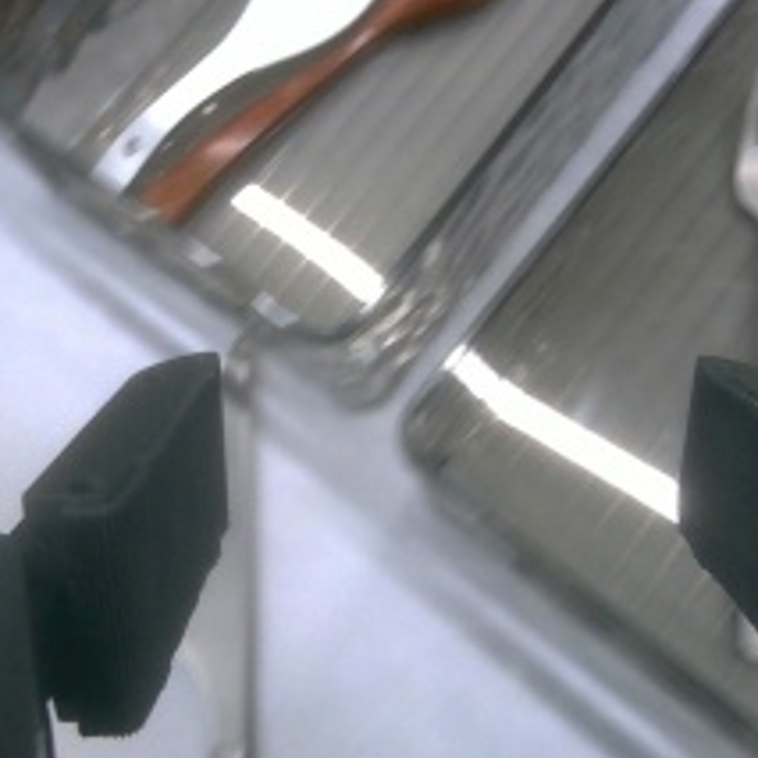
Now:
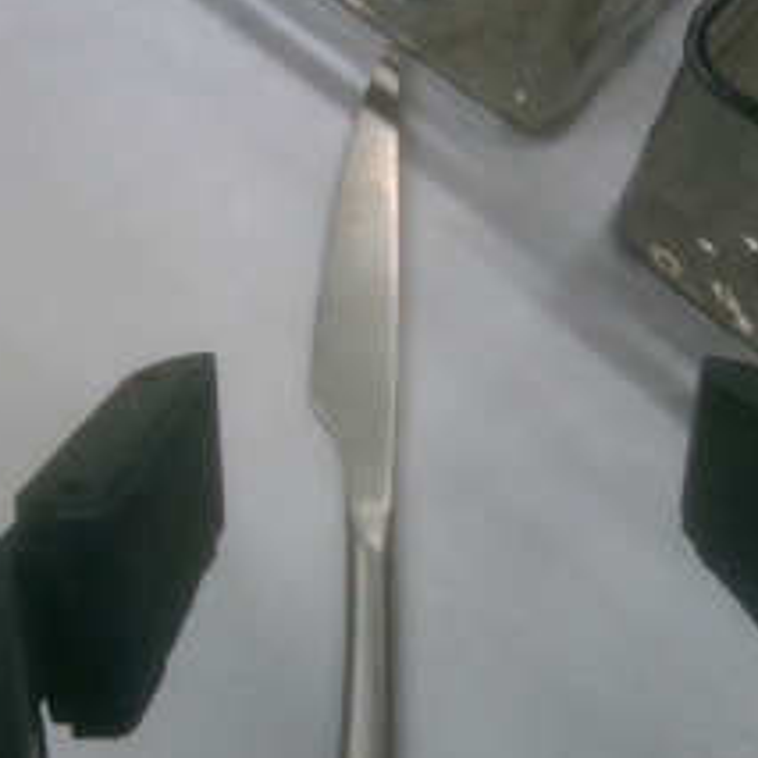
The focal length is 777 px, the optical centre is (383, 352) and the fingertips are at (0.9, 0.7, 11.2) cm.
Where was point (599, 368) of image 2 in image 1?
[417, 609]
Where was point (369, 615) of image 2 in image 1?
out of view
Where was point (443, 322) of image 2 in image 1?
[289, 575]
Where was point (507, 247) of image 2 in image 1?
[340, 506]
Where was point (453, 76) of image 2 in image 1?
[292, 360]
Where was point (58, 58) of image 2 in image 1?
out of view
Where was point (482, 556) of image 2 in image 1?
out of view
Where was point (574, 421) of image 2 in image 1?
[398, 657]
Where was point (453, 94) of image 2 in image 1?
[293, 373]
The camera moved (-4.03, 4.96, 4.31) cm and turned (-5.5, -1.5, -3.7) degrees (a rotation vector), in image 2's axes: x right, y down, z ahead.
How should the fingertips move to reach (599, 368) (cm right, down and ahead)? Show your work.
Same point in image 1: (417, 609)
Lens distortion: small
With the camera's turn undone = (417, 609) rotated by (5.5, 1.5, 3.7) degrees = (422, 531)
Disparity in x = 422 - 599 = -177 px
Pixels from centre = 422 - 383 = 39 px
Depth = (focal length * move right - pixels from centre * move ahead) / disparity = (777 * (-4.03) - 39 * 4.31) / (-177) = (-3131.31 - 168.09) / (-177) = -3299.4 / (-177) = 18.6 cm
Right of the camera = (x - centre x) * depth / focal length = (599 - 383) * 18.6 / 777 = 5.2 cm
Down from the camera = (y - centre y) * depth / focal length = (368 - 352) * 18.6 / 777 = 0.4 cm
Offset = (right, down, depth) - fingertips = (5.2, 0.4, 18.6) - (0.9, 0.7, 11.2) = (4.3, -0.3, 7.4) cm
Would closing now pinch that exact spot? no
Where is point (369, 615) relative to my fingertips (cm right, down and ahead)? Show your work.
Same point in image 1: out of view, so can't triangulate
Estimated depth ≈ 18.0 cm
Right of the camera = (x - centre x) * depth / focal length = (369 - 383) * 18.0 / 777 = -0.3 cm
Down from the camera = (y - centre y) * depth / focal length = (615 - 352) * 18.0 / 777 = 6.1 cm
Offset = (right, down, depth) - fingertips = (-0.3, 6.1, 18.0) - (0.9, 0.7, 11.2) = (-1.2, 5.4, 6.8) cm
Would closing now pinch that exact spot? no
